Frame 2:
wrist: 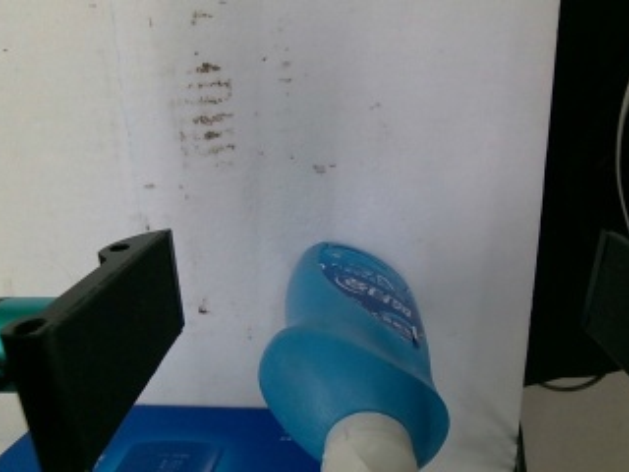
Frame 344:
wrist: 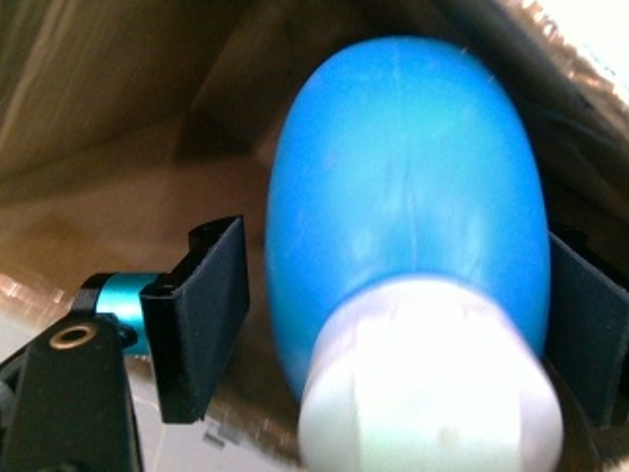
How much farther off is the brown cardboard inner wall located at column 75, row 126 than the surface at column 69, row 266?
2.1 cm
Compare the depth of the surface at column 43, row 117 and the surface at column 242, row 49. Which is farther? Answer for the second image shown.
the surface at column 242, row 49
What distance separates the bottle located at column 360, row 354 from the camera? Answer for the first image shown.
16.8 cm
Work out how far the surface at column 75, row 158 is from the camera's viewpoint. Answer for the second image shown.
12.8 cm
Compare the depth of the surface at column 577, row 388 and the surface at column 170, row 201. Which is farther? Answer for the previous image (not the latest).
the surface at column 577, row 388
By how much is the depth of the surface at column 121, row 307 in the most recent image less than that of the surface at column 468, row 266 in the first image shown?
24.3 cm
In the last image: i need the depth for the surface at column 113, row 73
12.0 cm
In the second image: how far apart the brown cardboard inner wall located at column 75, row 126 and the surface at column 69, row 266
4.3 cm
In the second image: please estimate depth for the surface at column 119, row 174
13.6 cm
